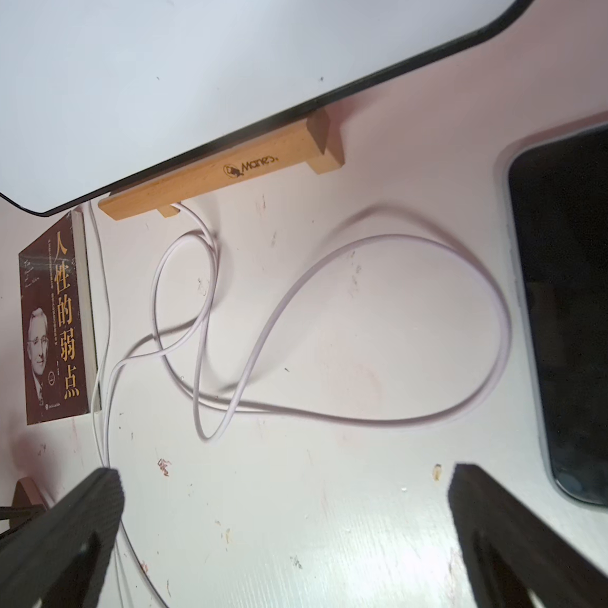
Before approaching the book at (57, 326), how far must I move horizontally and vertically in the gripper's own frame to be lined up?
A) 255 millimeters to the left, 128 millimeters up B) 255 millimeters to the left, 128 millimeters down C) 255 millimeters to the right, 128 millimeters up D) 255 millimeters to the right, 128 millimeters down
B)

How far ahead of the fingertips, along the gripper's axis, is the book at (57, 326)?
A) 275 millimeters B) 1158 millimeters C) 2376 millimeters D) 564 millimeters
A)

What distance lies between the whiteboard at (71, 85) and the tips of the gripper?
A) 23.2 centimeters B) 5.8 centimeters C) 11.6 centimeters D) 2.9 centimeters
A)

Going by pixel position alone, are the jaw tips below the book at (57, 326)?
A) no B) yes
B)

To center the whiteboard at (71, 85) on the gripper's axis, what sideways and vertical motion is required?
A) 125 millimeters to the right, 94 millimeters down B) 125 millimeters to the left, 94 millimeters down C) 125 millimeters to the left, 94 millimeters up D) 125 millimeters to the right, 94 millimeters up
C)

